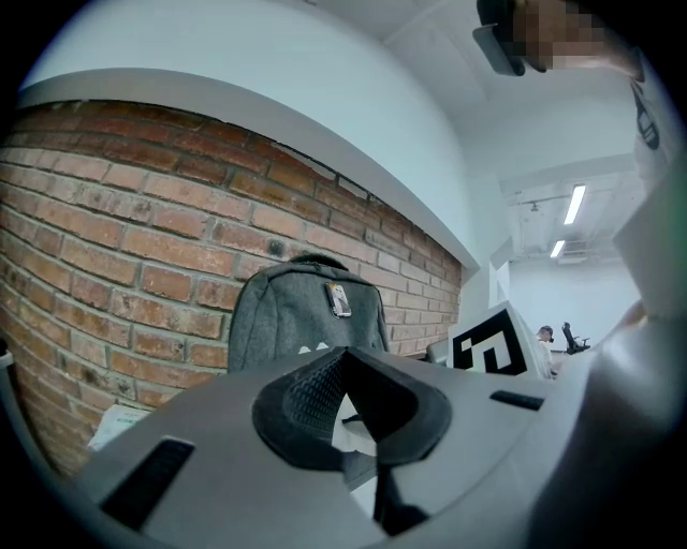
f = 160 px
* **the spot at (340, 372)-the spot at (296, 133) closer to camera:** spot at (340, 372)
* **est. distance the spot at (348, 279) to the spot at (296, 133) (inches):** 12.8
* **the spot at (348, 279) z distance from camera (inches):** 13.5
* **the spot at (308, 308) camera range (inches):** 9.6
